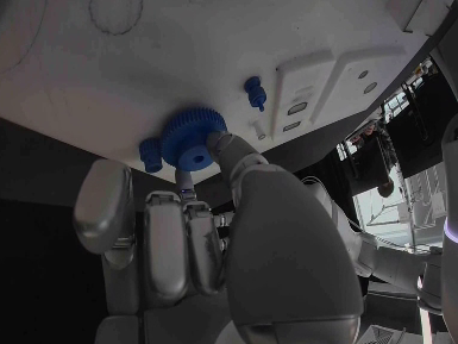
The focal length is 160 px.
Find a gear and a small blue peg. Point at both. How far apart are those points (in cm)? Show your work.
Gear: at (192, 139), depth ≈ 12.5 cm
Small blue peg: at (255, 91), depth ≈ 10.9 cm
Gap across the image ≈ 5.6 cm
Depth gap = 12.5 − 10.9 = 1.6 cm
Total distance = √(gap across the image² + depth gap²) = √(5.6² + 1.6²) = 5.8 cm
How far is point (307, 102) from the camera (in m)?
0.15
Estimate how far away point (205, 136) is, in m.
0.13
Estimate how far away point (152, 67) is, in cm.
7.2
